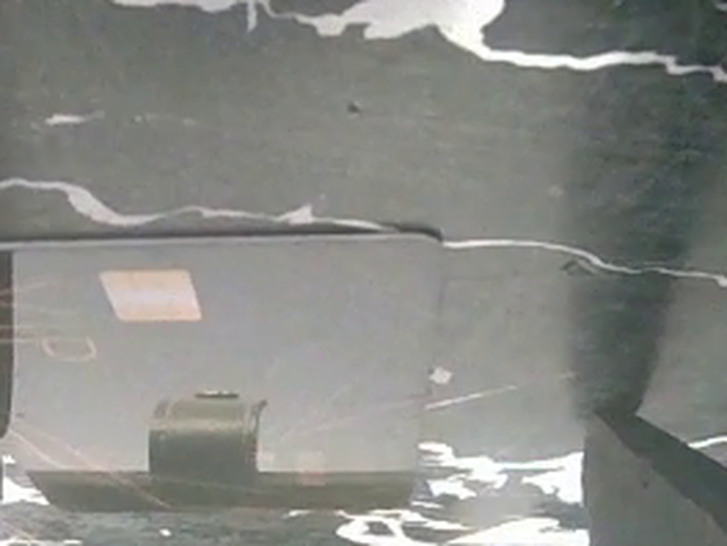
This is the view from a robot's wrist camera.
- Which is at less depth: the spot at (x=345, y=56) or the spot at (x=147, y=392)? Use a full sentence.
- The nearer to the camera, of the spot at (x=345, y=56) and the spot at (x=147, y=392), is the spot at (x=345, y=56).
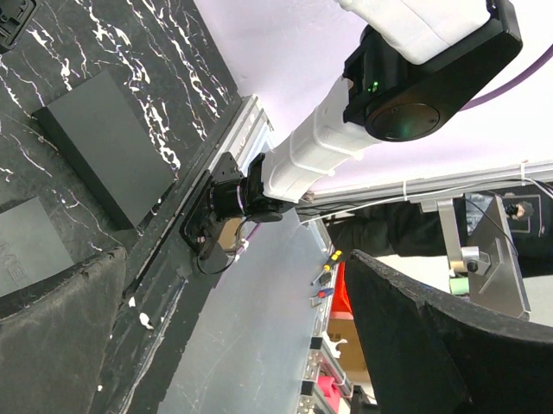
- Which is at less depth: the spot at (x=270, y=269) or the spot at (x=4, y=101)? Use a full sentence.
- The nearer to the camera, of the spot at (x=270, y=269) and the spot at (x=4, y=101), is the spot at (x=4, y=101).
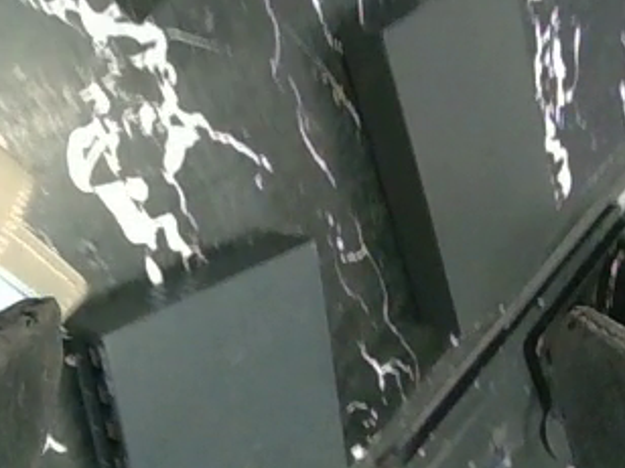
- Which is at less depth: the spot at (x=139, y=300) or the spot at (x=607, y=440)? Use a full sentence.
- The nearer to the camera, of the spot at (x=139, y=300) and the spot at (x=607, y=440), is the spot at (x=607, y=440).
